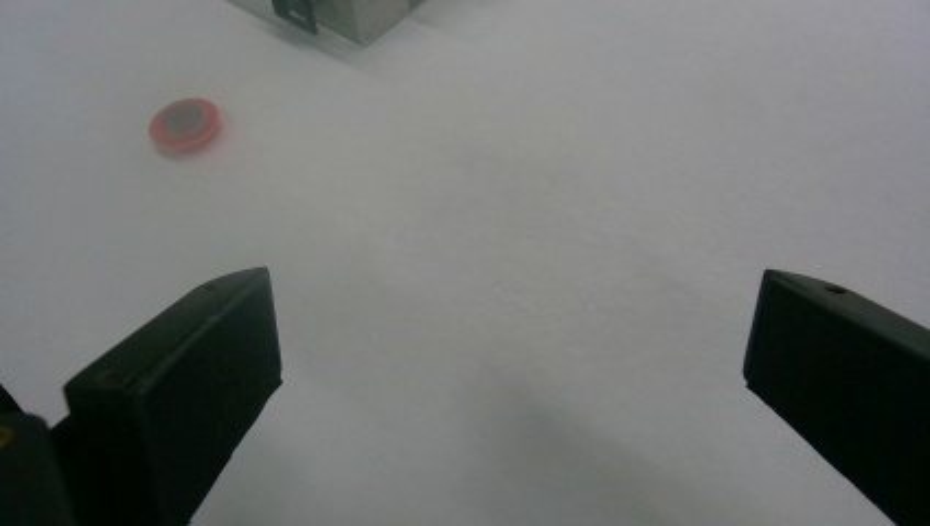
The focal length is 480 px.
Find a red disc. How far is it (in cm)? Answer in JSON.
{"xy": [185, 123], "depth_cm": 20.5}
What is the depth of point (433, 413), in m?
0.149
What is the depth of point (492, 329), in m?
0.163
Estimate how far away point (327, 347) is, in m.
0.161
